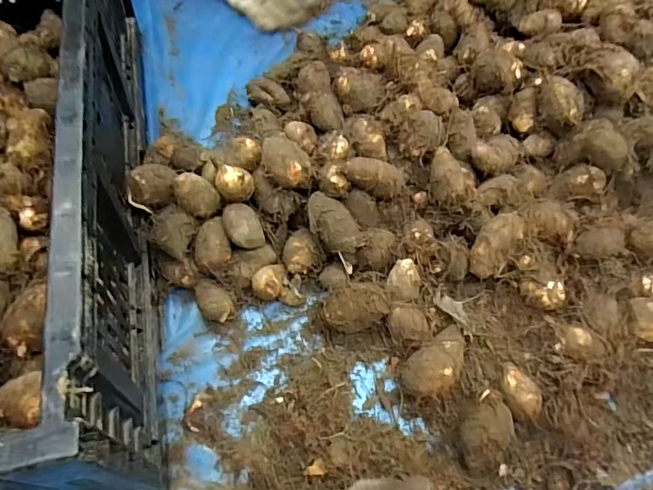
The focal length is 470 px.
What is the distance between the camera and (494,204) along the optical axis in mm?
452

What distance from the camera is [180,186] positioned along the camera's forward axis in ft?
1.415

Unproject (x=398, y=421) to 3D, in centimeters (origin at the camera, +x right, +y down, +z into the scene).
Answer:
(6.2, 15.3, 40.3)

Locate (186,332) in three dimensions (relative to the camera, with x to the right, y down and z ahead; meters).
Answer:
(-0.135, 0.085, 0.447)

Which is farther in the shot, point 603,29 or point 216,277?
point 603,29

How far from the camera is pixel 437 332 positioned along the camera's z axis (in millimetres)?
422

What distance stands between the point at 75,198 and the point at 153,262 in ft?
0.695

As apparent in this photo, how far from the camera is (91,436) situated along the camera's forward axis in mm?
216

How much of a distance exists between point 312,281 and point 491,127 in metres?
0.266

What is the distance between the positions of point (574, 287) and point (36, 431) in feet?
1.421

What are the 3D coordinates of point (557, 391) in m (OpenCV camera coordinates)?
(0.195, 0.124, 0.394)

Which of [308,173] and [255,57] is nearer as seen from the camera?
[308,173]

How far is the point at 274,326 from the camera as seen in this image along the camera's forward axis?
1.457ft

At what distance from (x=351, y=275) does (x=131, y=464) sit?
0.810ft

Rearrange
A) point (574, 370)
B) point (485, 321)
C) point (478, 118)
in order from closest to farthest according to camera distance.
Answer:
point (574, 370), point (485, 321), point (478, 118)

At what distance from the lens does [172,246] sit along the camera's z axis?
0.428 metres

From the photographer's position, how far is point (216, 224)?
17.38 inches

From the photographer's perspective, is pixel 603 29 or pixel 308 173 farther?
pixel 603 29

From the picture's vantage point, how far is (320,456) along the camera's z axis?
37.5 cm

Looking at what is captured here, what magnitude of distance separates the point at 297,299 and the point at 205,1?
1.626ft

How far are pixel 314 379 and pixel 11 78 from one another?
406 mm

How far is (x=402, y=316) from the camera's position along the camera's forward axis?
16.29 inches

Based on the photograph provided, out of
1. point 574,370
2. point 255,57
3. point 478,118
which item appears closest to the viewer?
point 574,370
